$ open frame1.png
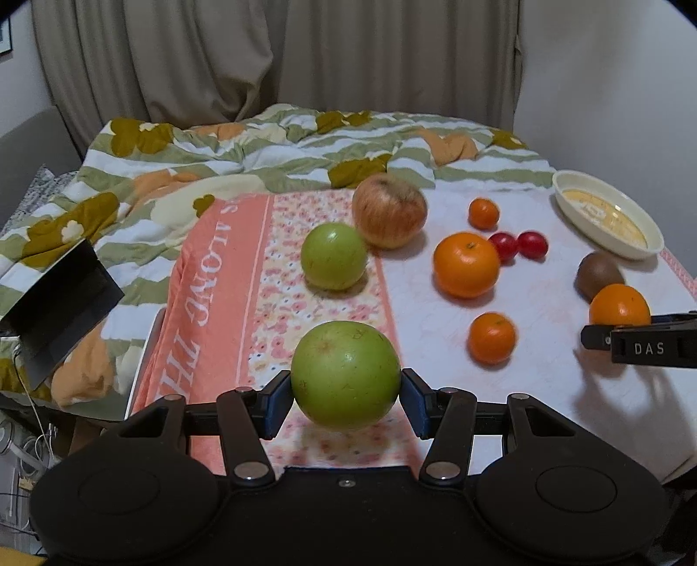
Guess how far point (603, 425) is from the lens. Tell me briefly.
Around 17.8 cm.
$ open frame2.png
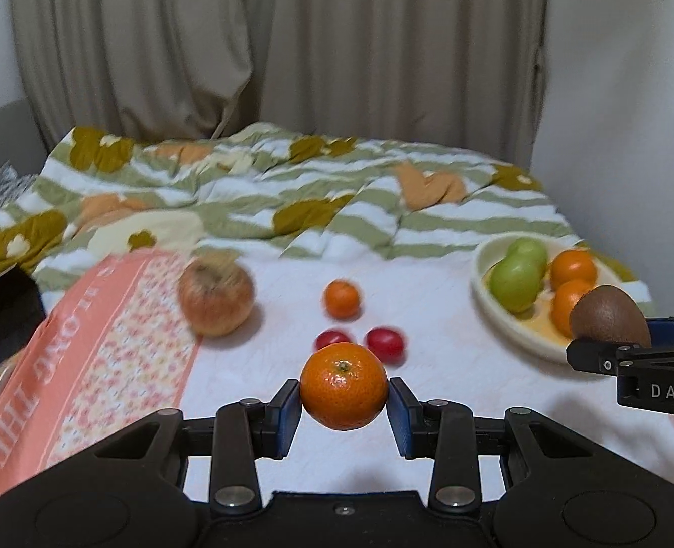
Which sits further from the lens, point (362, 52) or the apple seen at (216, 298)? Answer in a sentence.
Point (362, 52) is more distant.
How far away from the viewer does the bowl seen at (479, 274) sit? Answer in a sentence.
The depth is 37.6 cm.
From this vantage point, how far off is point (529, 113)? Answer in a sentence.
It's about 122.5 cm away.
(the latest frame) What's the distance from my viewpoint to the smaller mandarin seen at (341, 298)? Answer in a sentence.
The depth is 34.1 cm.
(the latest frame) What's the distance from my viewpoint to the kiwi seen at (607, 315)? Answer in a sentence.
It's 17.3 cm away.
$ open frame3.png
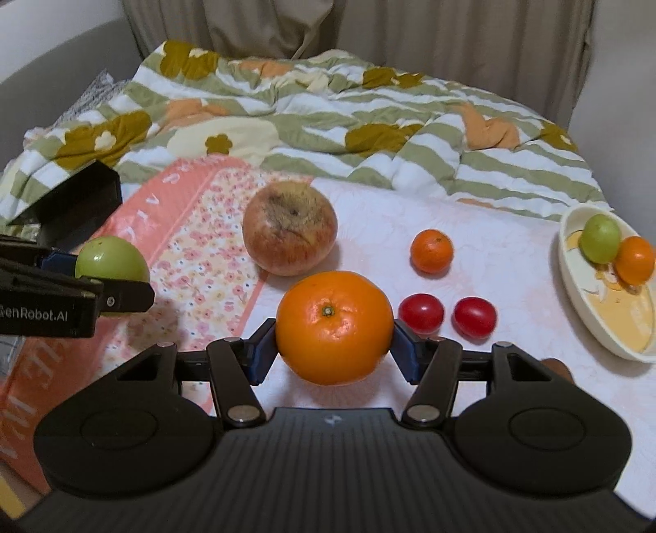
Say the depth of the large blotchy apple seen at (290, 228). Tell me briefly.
Around 20.3 cm.
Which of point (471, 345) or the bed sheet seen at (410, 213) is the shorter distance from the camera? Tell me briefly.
Point (471, 345), it seems.
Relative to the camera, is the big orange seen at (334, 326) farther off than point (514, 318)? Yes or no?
no
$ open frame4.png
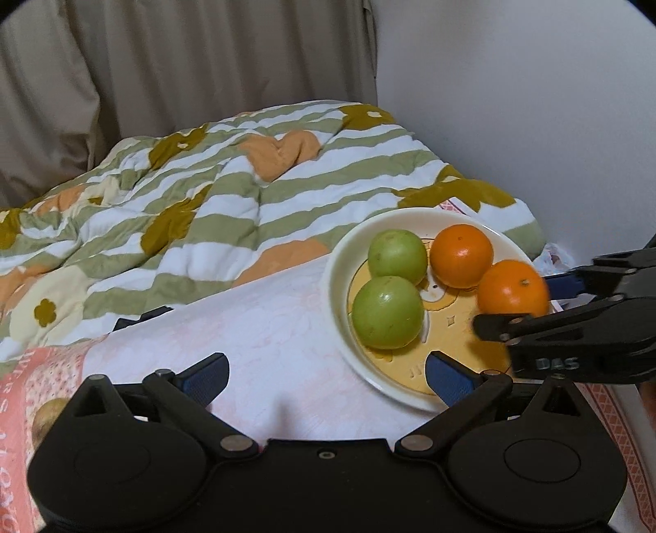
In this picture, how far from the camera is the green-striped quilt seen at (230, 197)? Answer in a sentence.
I'd estimate 61.3 cm.
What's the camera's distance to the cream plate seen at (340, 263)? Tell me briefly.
About 26.1 cm from the camera.
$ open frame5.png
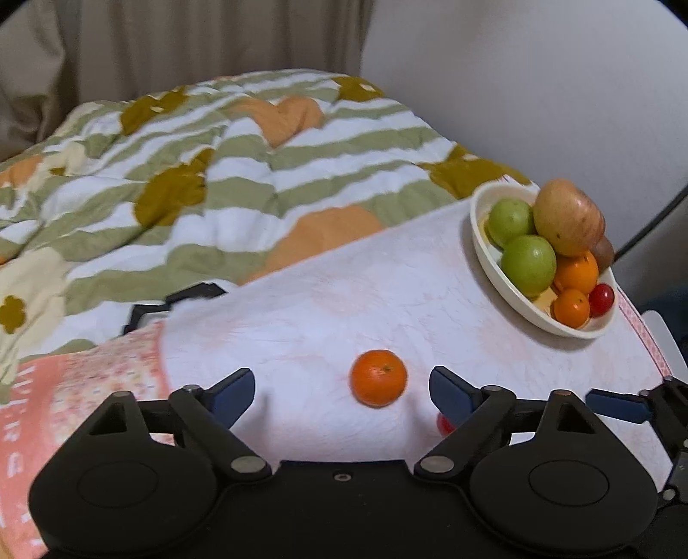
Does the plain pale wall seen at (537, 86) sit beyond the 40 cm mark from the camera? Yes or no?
yes
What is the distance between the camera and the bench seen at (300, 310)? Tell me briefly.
Approximately 23.3 cm.
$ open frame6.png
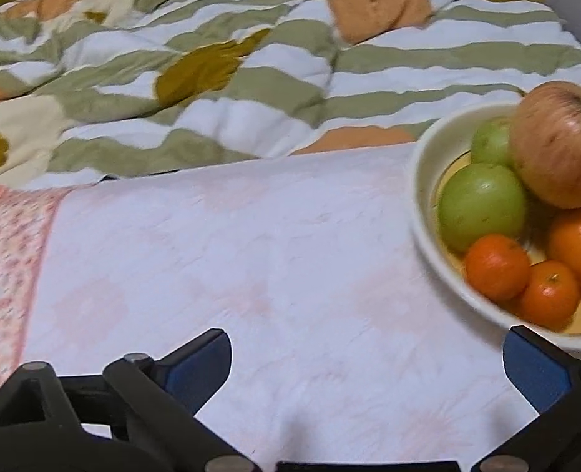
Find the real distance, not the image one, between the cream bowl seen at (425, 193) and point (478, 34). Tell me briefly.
About 62.0 cm apart.
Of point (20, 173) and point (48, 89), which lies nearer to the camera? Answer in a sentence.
Point (20, 173) is closer.
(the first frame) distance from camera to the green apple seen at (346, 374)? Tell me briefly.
About 12.4 cm from the camera.
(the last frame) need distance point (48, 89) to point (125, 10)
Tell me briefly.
Just about 27.8 cm.
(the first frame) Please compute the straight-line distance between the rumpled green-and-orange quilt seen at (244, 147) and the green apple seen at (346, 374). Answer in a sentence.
I'd say 94.3 cm.
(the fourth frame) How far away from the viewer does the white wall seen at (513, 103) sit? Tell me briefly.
Looks like 56.6 cm.
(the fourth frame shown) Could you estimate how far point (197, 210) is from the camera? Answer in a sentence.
It's roughly 61.7 cm from the lens.
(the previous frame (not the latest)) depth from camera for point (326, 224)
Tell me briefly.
Around 48.0 cm.
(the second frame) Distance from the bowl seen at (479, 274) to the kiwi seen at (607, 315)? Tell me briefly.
~20.4 cm
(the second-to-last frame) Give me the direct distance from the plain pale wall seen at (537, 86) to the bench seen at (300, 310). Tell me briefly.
About 85.2 cm apart.
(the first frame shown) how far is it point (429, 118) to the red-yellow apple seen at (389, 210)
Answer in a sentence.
That's roughly 118.9 cm.
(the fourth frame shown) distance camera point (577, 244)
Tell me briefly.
Depth: 55.4 cm.
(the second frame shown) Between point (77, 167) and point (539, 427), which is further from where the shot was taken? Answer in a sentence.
Point (77, 167) is farther.
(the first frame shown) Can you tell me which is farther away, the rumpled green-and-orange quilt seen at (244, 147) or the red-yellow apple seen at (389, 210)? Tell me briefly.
The rumpled green-and-orange quilt.
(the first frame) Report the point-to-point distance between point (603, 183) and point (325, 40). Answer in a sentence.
I get 123.3 cm.
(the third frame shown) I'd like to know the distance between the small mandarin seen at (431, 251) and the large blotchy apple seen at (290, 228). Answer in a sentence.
That's roughly 11.1 cm.
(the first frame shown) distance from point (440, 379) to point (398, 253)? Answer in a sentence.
They're about 13.4 cm apart.
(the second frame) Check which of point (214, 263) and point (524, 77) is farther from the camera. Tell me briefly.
Point (524, 77).
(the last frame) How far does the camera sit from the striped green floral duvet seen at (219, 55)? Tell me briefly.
Roughly 69.8 cm.
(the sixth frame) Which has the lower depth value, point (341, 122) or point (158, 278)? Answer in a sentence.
The closer one is point (158, 278).
